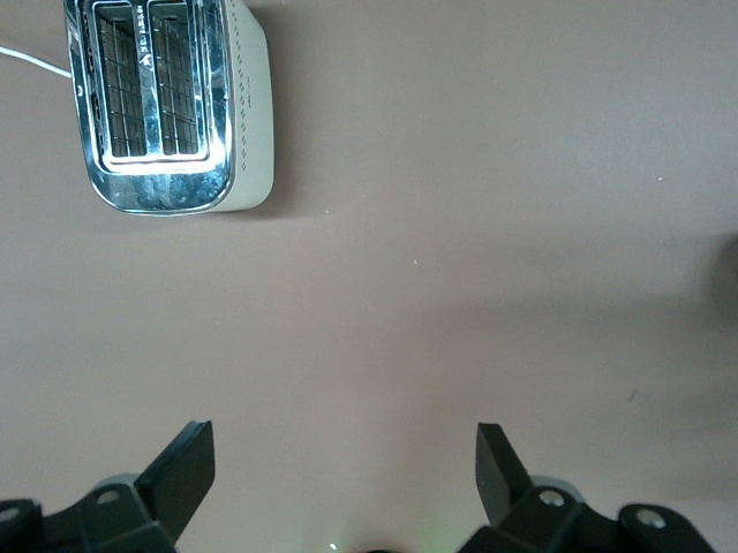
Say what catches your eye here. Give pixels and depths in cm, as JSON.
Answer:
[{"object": "toaster", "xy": [167, 104], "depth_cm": 45.2}]

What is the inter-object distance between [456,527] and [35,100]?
863mm

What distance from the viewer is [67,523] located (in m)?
0.102

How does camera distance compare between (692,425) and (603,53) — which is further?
(692,425)

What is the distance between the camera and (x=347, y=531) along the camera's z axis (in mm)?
695

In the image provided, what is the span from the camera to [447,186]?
601 millimetres

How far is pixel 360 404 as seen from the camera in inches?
25.95

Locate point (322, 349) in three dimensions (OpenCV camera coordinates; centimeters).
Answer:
(-7.3, 9.9, 64.7)

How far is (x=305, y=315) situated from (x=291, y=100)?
0.292 metres

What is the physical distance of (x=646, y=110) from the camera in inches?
22.64

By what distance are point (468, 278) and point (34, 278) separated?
24.73 inches

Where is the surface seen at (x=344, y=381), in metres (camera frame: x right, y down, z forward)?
(-0.042, 0.147, 0.654)

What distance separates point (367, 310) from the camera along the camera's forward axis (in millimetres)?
635

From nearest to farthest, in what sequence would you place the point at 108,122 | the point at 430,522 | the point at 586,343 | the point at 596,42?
1. the point at 108,122
2. the point at 596,42
3. the point at 586,343
4. the point at 430,522

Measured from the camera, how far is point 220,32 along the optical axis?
1.384 ft

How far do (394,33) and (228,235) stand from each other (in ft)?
1.139

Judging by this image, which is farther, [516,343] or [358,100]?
[516,343]

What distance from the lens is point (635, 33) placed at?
22.08 inches
